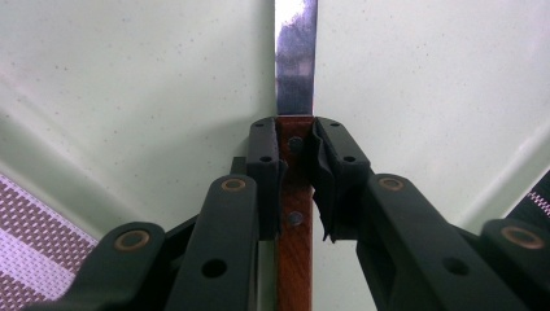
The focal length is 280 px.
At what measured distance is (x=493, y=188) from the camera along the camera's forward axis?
165mm

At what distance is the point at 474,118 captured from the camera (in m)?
0.147

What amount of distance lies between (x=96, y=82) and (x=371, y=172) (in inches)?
3.34

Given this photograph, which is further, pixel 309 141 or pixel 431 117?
pixel 431 117

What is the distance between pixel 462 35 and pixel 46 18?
163 mm

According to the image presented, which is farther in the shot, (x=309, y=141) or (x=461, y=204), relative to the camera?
(x=461, y=204)

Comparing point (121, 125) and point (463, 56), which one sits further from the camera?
point (463, 56)

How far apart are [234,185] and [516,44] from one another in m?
0.172

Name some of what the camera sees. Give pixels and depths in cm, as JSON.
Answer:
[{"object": "handle", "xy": [296, 213], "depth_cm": 10.0}]

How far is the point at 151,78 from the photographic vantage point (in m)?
0.090

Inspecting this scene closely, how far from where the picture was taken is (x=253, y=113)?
0.103m

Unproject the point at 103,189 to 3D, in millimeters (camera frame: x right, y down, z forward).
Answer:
(-56, 11, 91)

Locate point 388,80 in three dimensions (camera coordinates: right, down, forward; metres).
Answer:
(0.050, -0.033, 0.123)

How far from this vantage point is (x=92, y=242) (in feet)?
0.318

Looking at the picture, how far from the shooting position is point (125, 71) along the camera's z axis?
8.7cm

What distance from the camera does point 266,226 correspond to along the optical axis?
7.6 centimetres

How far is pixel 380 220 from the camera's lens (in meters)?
0.063

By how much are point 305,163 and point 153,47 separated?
0.062m
